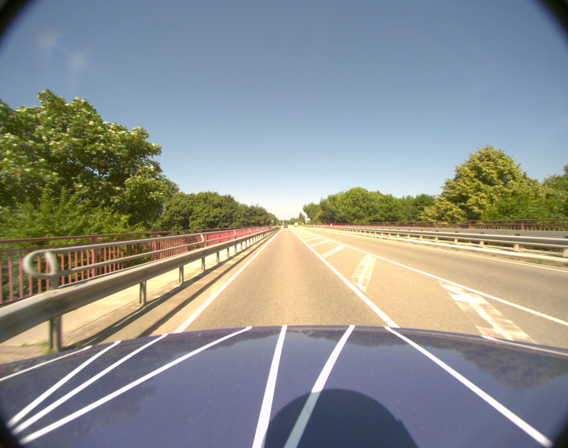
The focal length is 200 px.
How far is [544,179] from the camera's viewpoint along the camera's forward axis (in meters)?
18.7

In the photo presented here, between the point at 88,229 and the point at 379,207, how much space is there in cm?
6484

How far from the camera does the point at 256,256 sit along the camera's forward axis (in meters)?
10.7

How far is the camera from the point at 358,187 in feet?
208

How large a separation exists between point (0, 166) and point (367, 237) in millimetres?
21132

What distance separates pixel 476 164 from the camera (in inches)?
573

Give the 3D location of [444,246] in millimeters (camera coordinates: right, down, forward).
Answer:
(8388, 1066, 10500)

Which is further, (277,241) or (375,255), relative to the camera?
(277,241)

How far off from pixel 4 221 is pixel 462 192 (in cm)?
2278

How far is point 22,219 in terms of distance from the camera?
5157mm

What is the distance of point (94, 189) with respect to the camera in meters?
6.91

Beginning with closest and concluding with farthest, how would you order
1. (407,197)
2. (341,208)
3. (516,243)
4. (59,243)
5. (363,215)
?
(59,243) → (516,243) → (341,208) → (363,215) → (407,197)

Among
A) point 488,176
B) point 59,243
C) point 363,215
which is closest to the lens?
point 59,243

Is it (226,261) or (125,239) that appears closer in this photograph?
(125,239)

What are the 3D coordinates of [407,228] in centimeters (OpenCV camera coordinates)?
(877, 20, 1429)

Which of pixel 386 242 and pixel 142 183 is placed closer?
pixel 142 183

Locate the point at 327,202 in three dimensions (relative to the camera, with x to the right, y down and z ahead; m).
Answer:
(11.78, -6.60, 55.99)

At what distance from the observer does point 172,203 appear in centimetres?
4590

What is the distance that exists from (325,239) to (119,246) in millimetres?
16347

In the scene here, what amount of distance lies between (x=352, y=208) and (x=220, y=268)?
53.2 metres

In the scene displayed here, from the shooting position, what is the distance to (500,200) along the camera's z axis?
42.1 ft

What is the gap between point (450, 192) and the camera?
50.0 ft

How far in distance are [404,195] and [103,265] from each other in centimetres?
8330
